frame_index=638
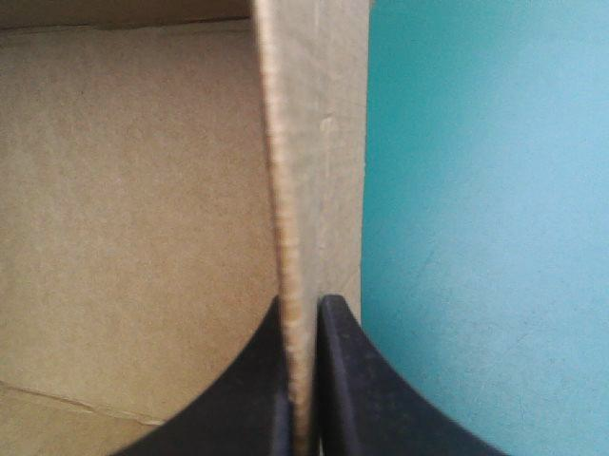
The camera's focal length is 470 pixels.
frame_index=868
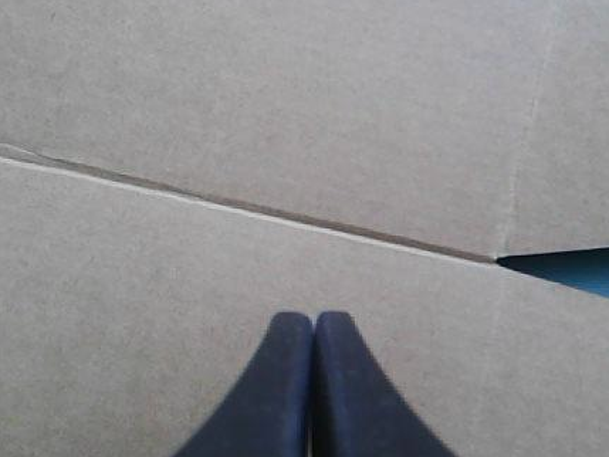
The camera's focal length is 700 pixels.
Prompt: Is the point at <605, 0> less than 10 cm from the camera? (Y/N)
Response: N.

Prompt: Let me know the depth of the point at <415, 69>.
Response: 21.8 cm.

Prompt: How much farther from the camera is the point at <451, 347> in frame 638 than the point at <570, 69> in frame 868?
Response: 12.7 cm.

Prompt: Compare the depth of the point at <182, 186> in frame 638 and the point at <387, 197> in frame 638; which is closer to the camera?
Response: The point at <182, 186> in frame 638.

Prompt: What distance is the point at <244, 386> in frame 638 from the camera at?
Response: 7.8 cm.

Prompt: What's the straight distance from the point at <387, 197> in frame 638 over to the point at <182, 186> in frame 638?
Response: 25.4 cm.

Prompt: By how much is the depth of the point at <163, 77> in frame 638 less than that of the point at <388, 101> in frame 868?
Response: 4.2 cm.

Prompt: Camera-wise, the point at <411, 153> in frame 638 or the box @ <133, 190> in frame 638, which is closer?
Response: The box @ <133, 190> in frame 638.

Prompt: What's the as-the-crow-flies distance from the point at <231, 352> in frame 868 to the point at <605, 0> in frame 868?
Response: 15.9 cm.

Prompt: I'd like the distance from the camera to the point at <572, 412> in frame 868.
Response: 20.8 cm.

